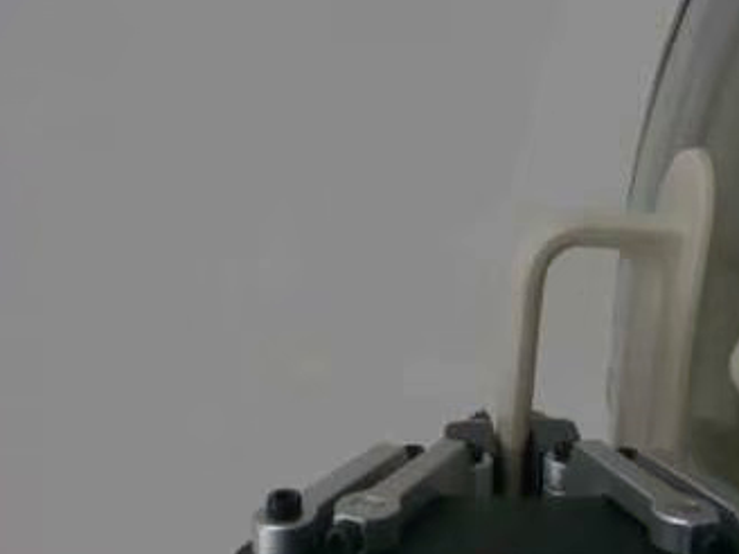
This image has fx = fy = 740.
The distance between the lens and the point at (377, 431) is 0.521 m.
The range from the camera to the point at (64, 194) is 0.506 m.
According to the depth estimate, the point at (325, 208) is 0.497 m from the camera.
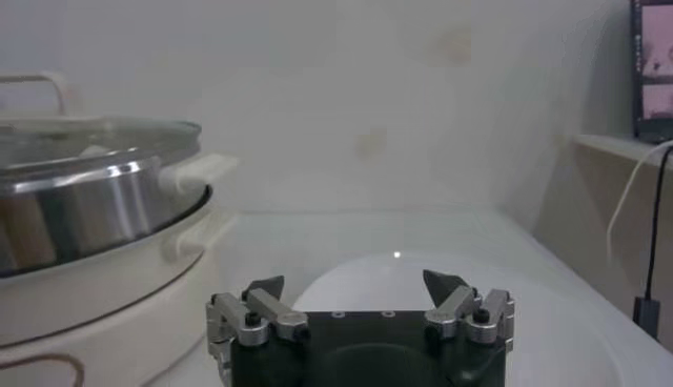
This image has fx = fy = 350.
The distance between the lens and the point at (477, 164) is 0.699 m.
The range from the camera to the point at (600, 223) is 0.737 m.
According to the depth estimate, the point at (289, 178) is 0.706 m from the camera.
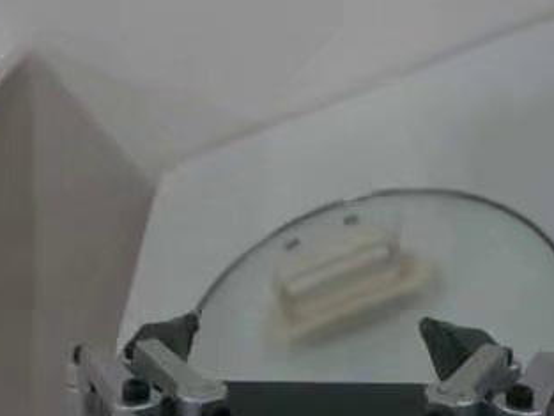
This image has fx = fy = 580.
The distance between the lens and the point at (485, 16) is 0.652 m.
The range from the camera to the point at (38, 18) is 0.636 m.
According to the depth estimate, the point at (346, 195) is 0.531 m from the camera.
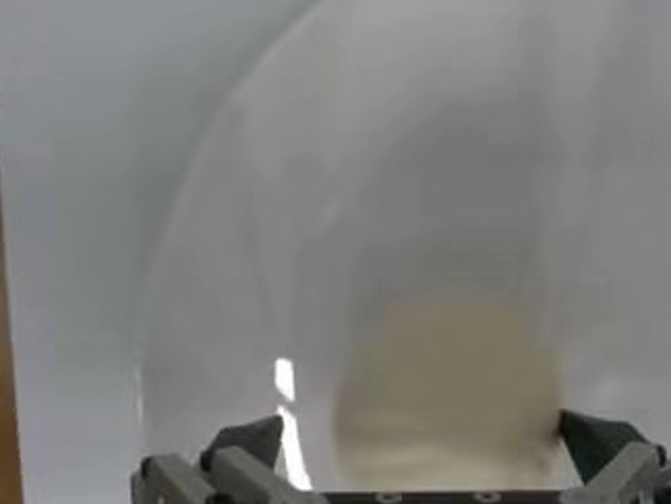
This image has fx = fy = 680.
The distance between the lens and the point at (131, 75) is 0.246 m.
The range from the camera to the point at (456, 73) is 0.223 m.
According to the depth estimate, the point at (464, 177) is 0.232 m from the camera.
